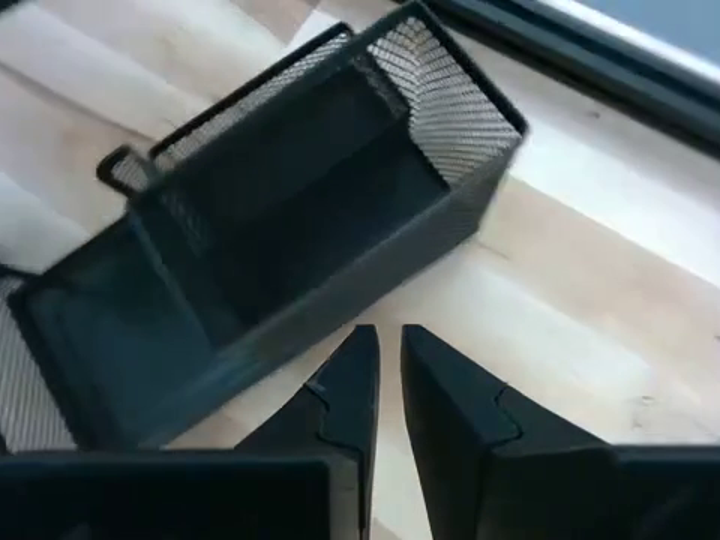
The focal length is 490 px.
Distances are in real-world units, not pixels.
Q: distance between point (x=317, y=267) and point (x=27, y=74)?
206mm
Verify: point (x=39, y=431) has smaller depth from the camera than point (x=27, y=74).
yep
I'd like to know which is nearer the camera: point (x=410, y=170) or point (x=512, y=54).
point (x=410, y=170)
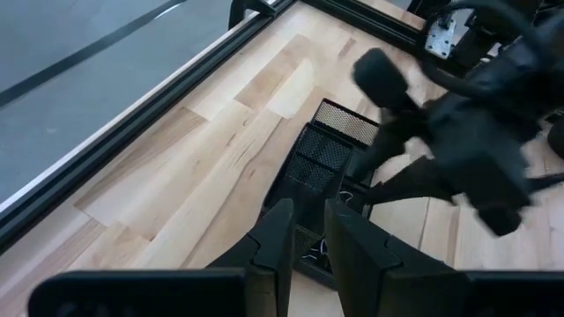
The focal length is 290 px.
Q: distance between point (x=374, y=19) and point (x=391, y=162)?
363mm
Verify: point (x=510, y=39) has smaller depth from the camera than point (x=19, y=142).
yep
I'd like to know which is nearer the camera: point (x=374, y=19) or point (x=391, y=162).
point (x=391, y=162)
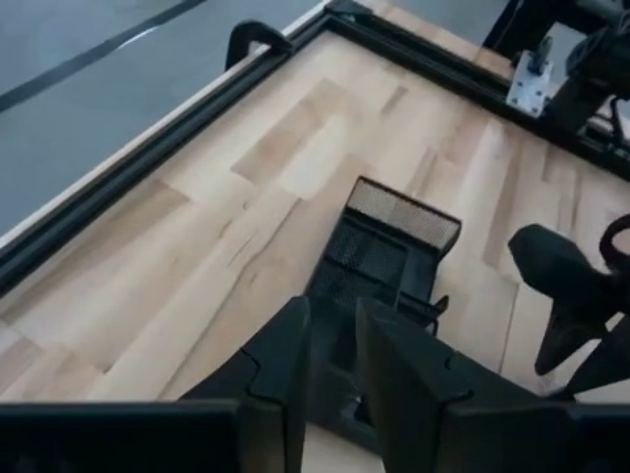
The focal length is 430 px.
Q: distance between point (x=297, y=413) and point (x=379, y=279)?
315mm
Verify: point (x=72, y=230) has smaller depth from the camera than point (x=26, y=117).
yep
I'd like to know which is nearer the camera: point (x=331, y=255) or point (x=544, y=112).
point (x=331, y=255)
